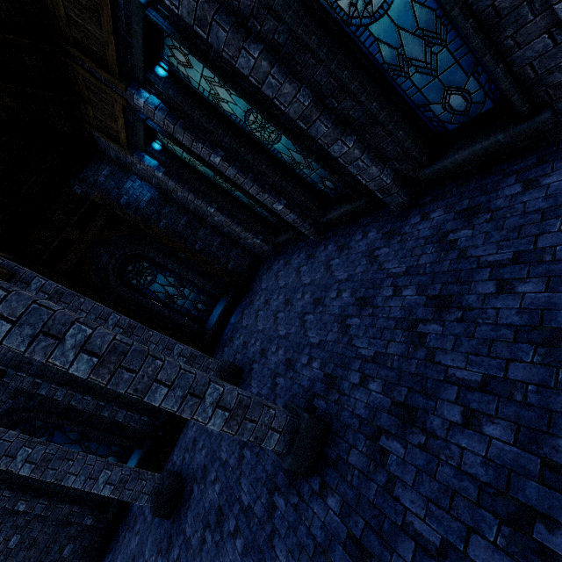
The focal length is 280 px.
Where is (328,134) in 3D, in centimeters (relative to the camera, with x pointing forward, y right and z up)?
(472, 80, 246)

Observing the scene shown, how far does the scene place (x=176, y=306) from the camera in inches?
433

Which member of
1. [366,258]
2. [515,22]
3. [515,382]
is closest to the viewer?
[515,382]

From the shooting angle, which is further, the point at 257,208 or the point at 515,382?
the point at 257,208

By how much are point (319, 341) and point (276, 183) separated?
13.4 ft

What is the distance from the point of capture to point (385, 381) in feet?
12.4

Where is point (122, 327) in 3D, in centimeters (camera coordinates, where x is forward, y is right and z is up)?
(657, -371, -110)

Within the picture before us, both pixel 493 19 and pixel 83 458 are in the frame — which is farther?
pixel 83 458

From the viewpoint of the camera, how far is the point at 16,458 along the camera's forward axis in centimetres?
562

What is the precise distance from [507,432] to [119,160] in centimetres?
1184

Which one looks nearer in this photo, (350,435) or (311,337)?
(350,435)

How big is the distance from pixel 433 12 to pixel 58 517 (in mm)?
14516

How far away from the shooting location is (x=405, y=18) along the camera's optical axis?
3363 mm

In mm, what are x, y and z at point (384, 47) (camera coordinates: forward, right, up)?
(3719, 1365, 3085)

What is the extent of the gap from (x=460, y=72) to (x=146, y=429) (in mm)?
12262

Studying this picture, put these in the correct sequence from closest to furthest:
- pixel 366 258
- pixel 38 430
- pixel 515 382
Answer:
pixel 515 382, pixel 366 258, pixel 38 430

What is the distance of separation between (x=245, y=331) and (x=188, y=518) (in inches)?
189

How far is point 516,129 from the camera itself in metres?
3.50

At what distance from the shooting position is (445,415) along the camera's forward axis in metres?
2.95

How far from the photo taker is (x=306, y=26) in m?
3.66

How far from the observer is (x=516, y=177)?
3781 mm

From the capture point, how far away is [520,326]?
9.25 ft

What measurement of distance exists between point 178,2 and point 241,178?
11.5 feet
